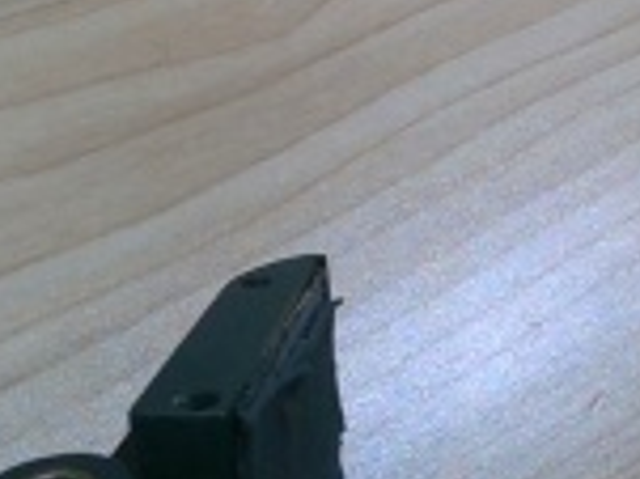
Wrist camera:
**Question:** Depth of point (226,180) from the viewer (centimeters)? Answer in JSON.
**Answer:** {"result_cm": 14.6}

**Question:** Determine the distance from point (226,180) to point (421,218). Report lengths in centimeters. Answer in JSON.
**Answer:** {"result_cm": 3.0}

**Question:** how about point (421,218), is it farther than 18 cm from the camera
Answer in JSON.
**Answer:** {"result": false}

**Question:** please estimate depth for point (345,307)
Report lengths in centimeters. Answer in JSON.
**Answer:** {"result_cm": 13.5}

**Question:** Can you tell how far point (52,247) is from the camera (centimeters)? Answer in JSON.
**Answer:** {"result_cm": 13.7}

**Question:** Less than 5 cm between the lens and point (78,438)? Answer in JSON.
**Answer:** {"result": false}

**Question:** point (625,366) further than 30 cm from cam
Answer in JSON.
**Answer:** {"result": false}

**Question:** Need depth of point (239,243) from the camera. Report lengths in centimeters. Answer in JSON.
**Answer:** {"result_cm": 14.0}

